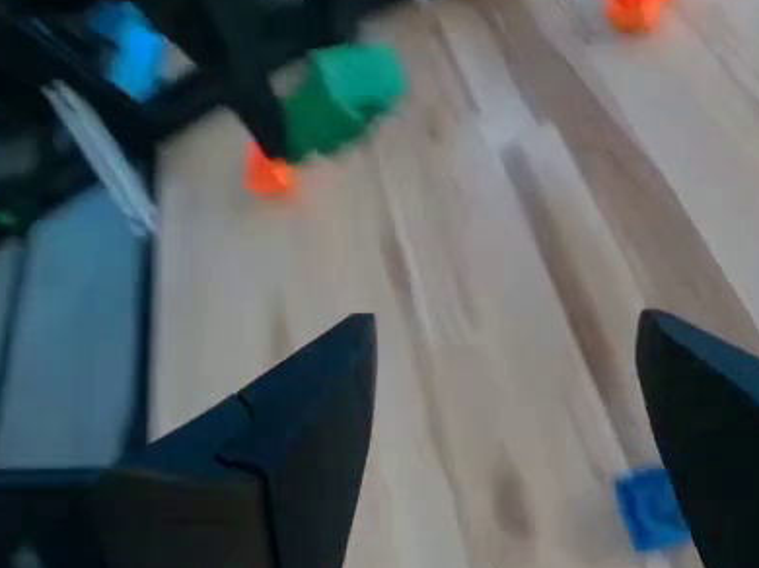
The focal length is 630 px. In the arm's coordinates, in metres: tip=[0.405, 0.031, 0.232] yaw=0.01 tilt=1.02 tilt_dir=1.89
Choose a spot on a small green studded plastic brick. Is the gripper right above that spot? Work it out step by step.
Small green studded plastic brick: pixel (353, 84)
Going straight down, the gripper lands at: (710, 530)
Offset right in the picture ≈ -0.073 m
Offset up in the picture ≈ 0.131 m
Picture right, in the arm's axes = (cos(yaw), sin(yaw)) = (cos(0.01), sin(0.01)) = (1.000, 0.010)
Picture up, in the arm's axes = (-sin(yaw), cos(yaw)) = (-0.010, 1.000)
Move = offset right × picture right + offset up × picture up = -0.073 × (1.000, 0.010) + 0.131 × (-0.010, 1.000) = (-0.074, 0.130) m
New position = tip + move = (0.405, 0.031) + (-0.074, 0.130) = (0.331, 0.161) m
Distance to move = √((-0.074)² + 0.130²) = 0.150 m
Lined up (within 0.02 m)? 0.150 ≥ 0.02, so no
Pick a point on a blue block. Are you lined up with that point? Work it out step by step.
Blue block: pixel (647, 502)
Going straight down, the gripper lands at: (710, 530)
Offset right in the picture ≈ -0.023 m
Offset up in the picture ≈ 0.010 m
Picture right, in the arm's axes = (cos(yaw), sin(yaw)) = (cos(0.01), sin(0.01)) = (1.000, 0.010)
Picture up, in the arm's axes = (-sin(yaw), cos(yaw)) = (-0.010, 1.000)
Move = offset right × picture right + offset up × picture up = -0.023 × (1.000, 0.010) + 0.010 × (-0.010, 1.000) = (-0.023, 0.010) m
New position = tip + move = (0.405, 0.031) + (-0.023, 0.010) = (0.382, 0.041) m
Distance to move = √((-0.023)² + 0.010²) = 0.025 m
Lined up (within 0.02 m)? 0.025 ≥ 0.02, so no
